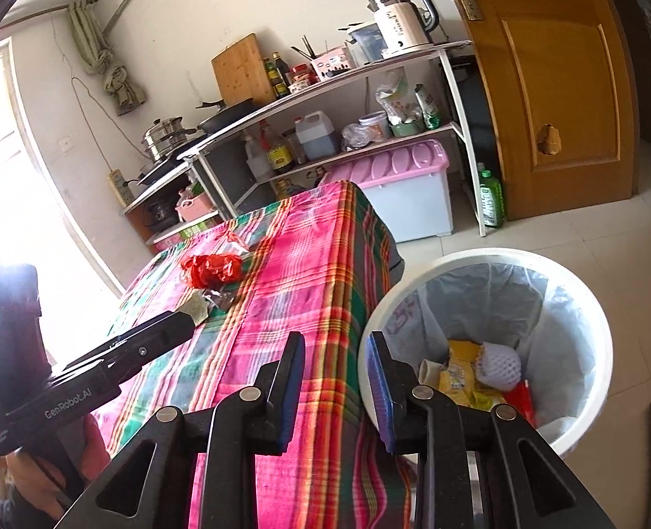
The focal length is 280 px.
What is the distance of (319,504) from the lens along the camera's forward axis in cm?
12.2

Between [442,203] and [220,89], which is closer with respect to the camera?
[442,203]

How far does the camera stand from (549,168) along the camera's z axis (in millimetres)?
776

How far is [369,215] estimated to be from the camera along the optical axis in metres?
0.513

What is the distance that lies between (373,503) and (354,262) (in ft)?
0.844

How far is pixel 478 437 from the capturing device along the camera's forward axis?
0.059 meters

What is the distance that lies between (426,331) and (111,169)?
5.766 feet

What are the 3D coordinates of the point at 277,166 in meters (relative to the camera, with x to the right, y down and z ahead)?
(-0.241, -0.486, 1.309)

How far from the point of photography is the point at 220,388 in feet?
0.746

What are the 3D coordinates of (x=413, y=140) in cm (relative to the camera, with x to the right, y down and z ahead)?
(39.1, -56.2, 112.3)

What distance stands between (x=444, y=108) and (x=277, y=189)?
95.3 cm

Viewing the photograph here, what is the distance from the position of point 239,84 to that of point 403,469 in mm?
1543

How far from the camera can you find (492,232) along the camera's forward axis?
96.7cm

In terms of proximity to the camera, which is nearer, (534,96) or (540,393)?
(540,393)

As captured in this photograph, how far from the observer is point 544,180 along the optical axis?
2.660 ft

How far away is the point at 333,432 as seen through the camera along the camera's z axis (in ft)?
0.538

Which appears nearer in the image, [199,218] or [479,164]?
[479,164]

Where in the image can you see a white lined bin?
(574, 284)
